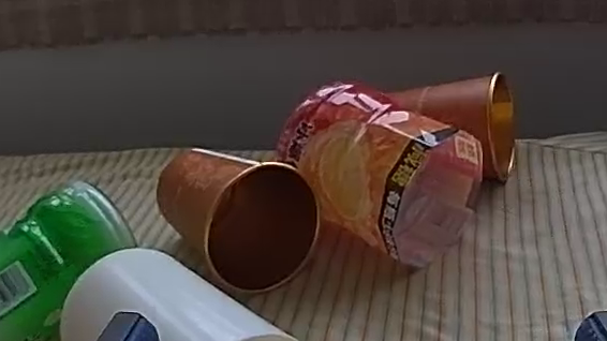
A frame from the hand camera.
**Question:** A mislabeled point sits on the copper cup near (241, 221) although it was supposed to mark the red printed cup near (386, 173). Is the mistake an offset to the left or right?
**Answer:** Left

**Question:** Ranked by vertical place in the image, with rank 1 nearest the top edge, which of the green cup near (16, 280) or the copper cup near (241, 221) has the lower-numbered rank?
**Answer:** The copper cup

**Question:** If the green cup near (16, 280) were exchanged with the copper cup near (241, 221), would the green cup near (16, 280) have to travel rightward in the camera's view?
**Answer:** Yes

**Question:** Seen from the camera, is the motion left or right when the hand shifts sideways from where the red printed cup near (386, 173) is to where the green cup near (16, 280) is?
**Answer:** Left

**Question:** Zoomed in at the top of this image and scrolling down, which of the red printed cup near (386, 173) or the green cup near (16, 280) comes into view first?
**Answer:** The red printed cup

